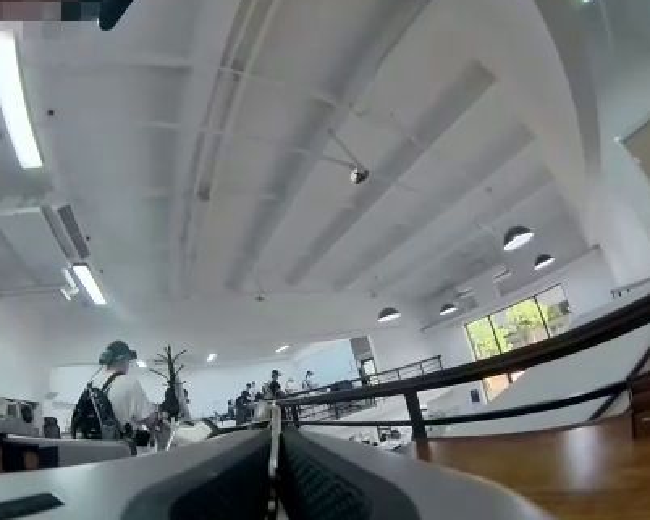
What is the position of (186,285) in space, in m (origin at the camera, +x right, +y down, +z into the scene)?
(-2.711, 0.418, 4.288)

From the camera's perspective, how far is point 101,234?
8.502ft

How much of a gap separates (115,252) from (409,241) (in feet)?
18.533

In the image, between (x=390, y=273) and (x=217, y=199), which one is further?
(x=390, y=273)

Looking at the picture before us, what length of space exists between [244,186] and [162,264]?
6.642ft

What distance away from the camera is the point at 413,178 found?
3.976m

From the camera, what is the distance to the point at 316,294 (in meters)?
6.376

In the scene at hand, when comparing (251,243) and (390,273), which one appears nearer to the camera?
(251,243)

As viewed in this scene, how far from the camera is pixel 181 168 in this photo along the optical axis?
2.404 metres

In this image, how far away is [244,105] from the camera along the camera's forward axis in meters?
2.311

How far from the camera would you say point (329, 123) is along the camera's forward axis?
2736 millimetres

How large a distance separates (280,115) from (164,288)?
12.457 feet

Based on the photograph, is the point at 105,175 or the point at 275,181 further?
the point at 275,181

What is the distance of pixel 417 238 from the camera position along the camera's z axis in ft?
17.761

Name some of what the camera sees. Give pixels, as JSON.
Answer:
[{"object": "strip", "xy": [275, 448]}]

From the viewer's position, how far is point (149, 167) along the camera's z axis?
2.269 m

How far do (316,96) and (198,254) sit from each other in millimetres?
2791

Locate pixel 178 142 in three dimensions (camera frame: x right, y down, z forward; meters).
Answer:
(-1.426, -1.264, 2.166)
